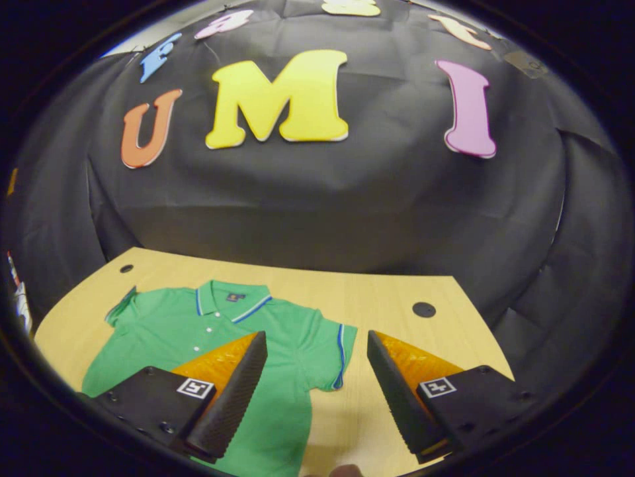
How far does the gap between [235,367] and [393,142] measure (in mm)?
474

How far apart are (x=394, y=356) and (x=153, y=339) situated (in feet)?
1.33

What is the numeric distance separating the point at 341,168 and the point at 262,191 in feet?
0.62

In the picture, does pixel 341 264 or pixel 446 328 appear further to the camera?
pixel 341 264

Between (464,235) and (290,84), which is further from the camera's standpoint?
(464,235)

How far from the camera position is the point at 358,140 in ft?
1.30

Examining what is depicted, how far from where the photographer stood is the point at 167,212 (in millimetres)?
521

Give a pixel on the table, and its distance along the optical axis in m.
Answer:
[394,291], 0.459 m

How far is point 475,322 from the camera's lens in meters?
0.33

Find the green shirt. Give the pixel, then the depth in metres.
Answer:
(288, 344), 0.312 metres

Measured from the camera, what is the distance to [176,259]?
566 millimetres

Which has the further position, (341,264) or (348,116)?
(341,264)

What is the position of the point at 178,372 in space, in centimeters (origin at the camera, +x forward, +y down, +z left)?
(6.7, 7.5, 6.9)

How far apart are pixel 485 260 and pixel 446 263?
0.445 ft

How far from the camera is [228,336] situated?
311mm

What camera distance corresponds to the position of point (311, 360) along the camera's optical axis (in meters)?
0.28

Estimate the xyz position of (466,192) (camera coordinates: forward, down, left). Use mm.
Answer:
(399, -126, -352)

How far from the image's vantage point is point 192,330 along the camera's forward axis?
307mm

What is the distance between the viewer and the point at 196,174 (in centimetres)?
47.0
